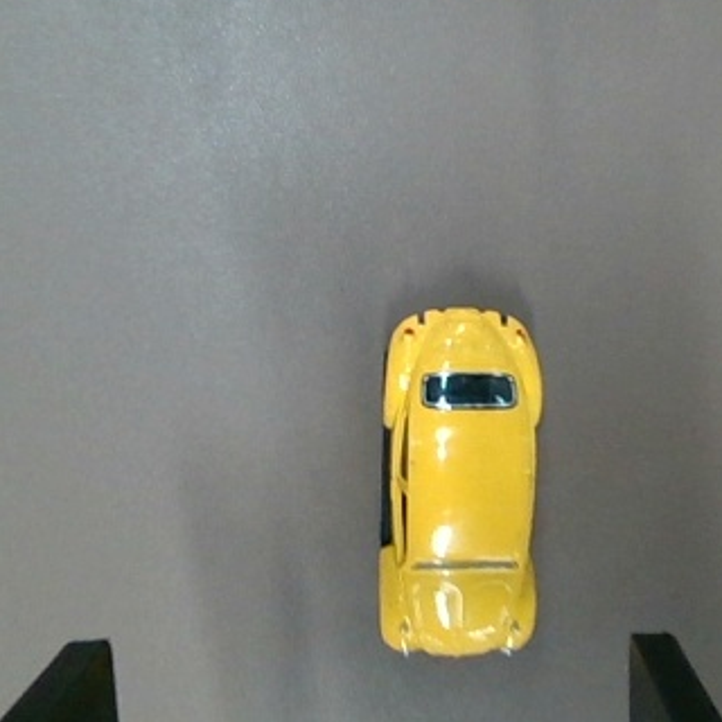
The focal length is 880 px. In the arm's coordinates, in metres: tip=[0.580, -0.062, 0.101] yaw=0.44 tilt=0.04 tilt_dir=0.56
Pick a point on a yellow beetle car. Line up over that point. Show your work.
Yellow beetle car: pixel (461, 366)
Spot straight below the gripper: (382, 485)
Offset right in the picture: about 0.023 m
Offset up in the picture: about 0.038 m
Picture right, in the arm's axes = (cos(yaw), sin(yaw)) = (cos(0.44), sin(0.44)) = (0.905, 0.426)
Picture up, in the arm's axes = (-sin(yaw), cos(yaw)) = (-0.426, 0.905)
Move = offset right * picture right + offset up * picture up = 0.023 * (0.905, 0.426) + 0.038 * (-0.426, 0.905) = (0.005, 0.044) m
Target = tip + move = (0.580, -0.062) + (0.005, 0.044) = (0.585, -0.018) m
Length of the move = sqrt(0.005^2 + 0.044^2) = 0.044 m
Lined up before moving (within 0.02 m)? 0.044 >= 0.02, so no
